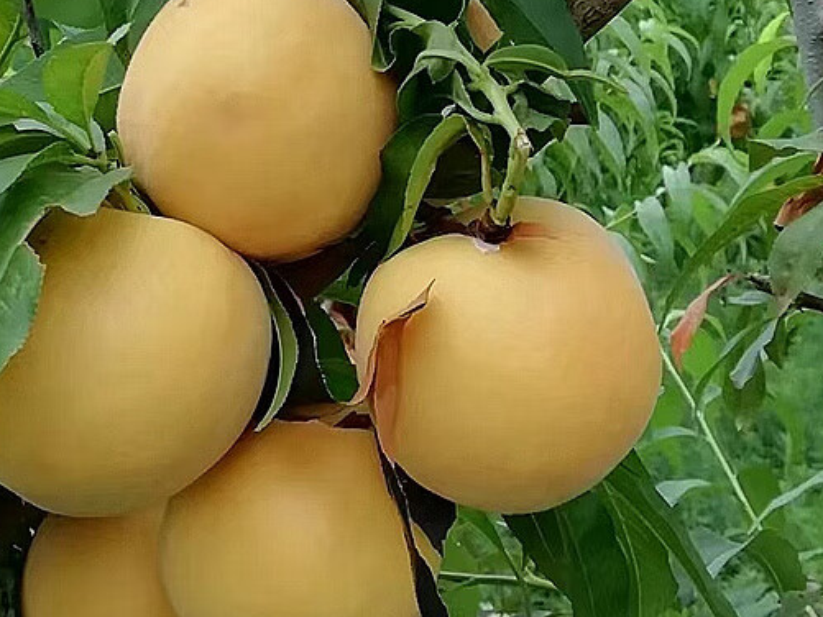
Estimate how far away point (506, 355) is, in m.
0.29
